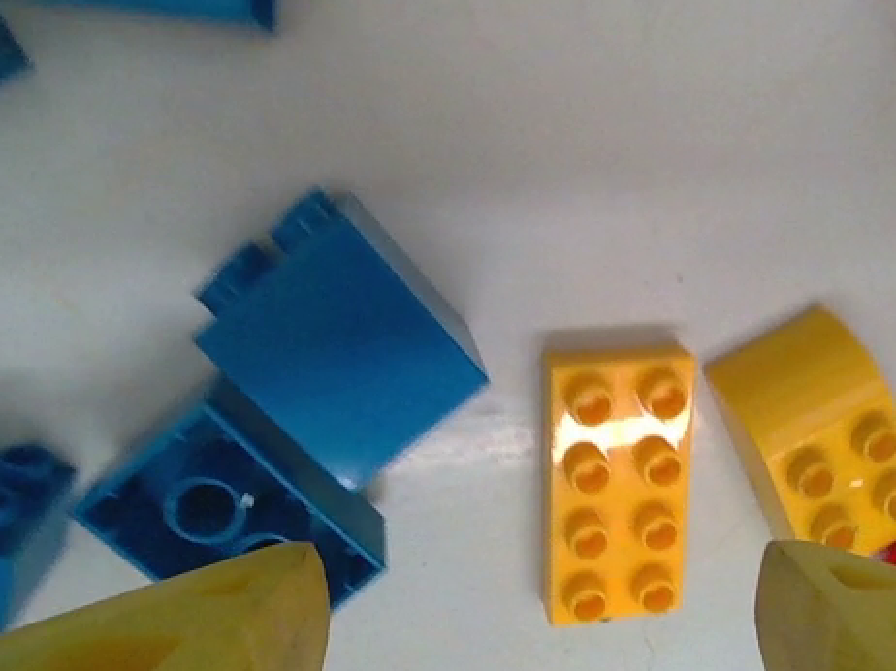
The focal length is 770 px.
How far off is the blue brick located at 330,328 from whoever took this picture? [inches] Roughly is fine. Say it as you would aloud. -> five inches
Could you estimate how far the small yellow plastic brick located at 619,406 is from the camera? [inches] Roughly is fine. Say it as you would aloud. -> six inches
